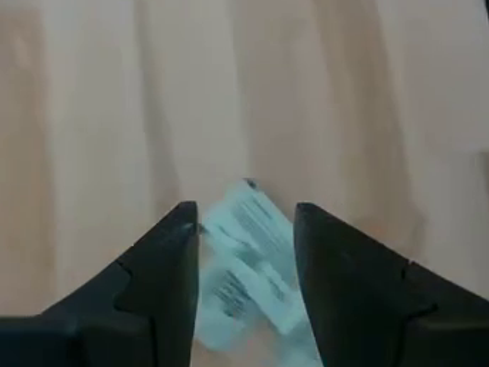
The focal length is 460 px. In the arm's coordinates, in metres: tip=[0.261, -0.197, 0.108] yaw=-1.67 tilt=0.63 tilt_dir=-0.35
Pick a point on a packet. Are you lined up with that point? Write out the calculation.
Packet: at (243, 266)
Spot straight below the gripper: (189, 241)
Gap right in the picture: about 0.023 m
Gap up in the picture: about -0.011 m
Picture right, in the arm's axes = (cos(yaw), sin(yaw)) = (cos(-1.67), sin(-1.67)) = (-0.099, -0.995)
Picture up, in the arm's axes = (-sin(yaw), cos(yaw)) = (0.995, -0.099)
Move = gap right * picture right + gap up * picture up = 0.023 * (-0.099, -0.995) + (-0.011) * (0.995, -0.099) = (-0.013, -0.022) m
New position = tip + move = (0.261, -0.197) + (-0.013, -0.022) = (0.248, -0.219) m
Distance to move = sqrt((-0.013)^2 + (-0.022)^2) = 0.026 m
Lined up (within 0.02 m)? 0.026 >= 0.02, so no
